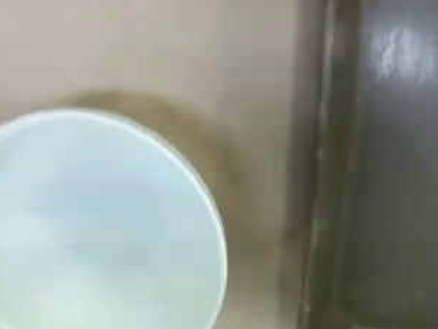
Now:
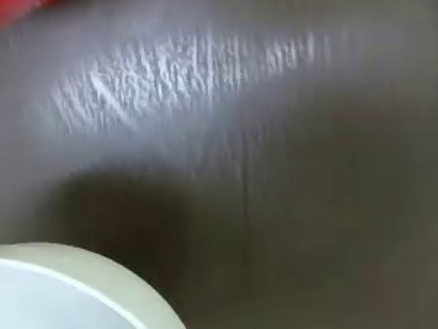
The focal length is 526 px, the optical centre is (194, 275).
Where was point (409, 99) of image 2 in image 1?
out of view
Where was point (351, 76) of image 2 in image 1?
out of view
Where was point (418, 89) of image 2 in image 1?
out of view
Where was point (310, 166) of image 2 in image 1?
out of view
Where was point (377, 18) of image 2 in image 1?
out of view
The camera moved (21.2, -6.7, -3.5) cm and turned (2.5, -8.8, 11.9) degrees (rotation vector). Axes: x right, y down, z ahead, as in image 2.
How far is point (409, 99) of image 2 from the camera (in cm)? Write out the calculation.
Same point in image 1: out of view, so can't triangulate
Depth by eye ≈ 17.1 cm
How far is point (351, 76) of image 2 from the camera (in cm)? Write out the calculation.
Same point in image 1: out of view, so can't triangulate
Depth by eye ≈ 17.0 cm
